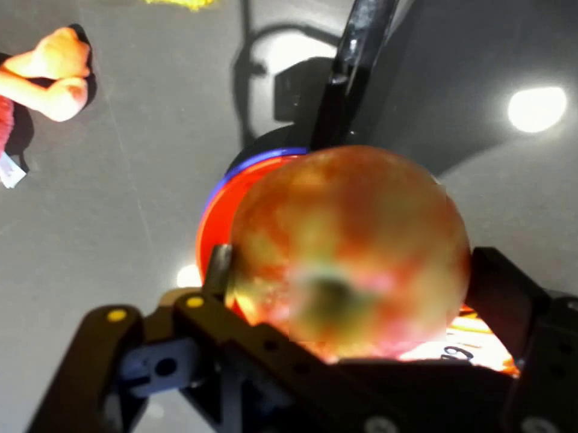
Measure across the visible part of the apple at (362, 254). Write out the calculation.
Physical span: about 7.9 cm
Edges: (233, 247), (469, 261)
Apparent span = sqrt((469 - 233)^2 + (261 - 247)^2) = 236 px
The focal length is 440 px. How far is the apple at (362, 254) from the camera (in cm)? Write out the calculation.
Distance from the camera = focal length * physical span / apparent span = 440 * 7.9 / 236 = 14.7 cm
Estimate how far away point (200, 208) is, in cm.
33.8
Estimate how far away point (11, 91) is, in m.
0.288
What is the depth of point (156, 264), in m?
0.368
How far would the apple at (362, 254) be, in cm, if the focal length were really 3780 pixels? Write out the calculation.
Distance from the camera = focal length * physical span / apparent span = 3780 * 7.9 / 236 = 126.5 cm
